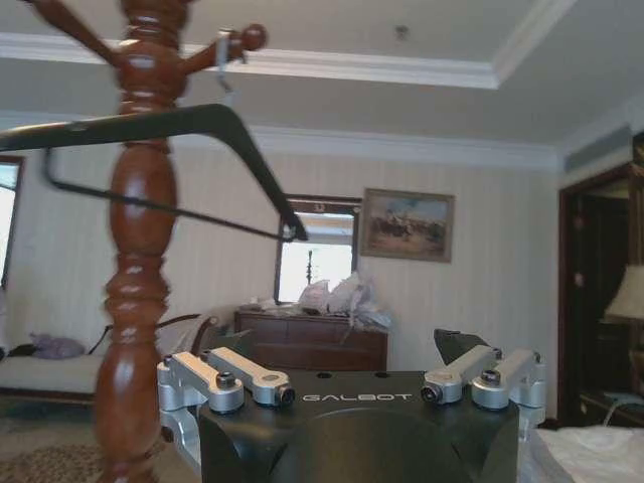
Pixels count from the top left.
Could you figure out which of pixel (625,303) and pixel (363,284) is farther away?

Pixel (363,284).

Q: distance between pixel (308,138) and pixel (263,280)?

4.5 feet.

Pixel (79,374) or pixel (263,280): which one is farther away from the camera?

Pixel (263,280).

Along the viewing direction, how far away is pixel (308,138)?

12.0 feet.

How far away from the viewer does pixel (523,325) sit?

11.4 feet.

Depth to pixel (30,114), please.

11.8 feet.

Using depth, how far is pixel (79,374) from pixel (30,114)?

8.1 feet.

